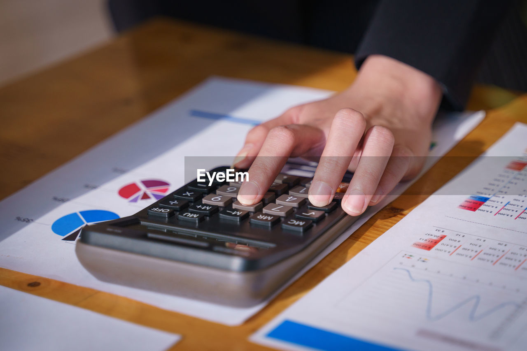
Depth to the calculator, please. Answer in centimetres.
41.8 centimeters
